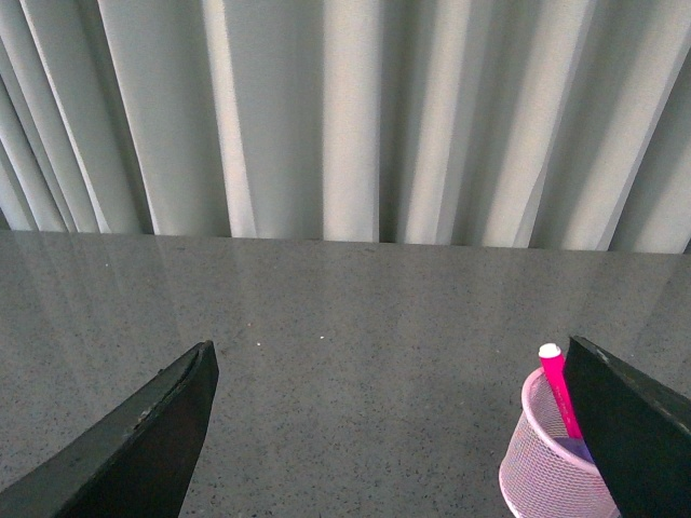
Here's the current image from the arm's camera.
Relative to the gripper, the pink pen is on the right.
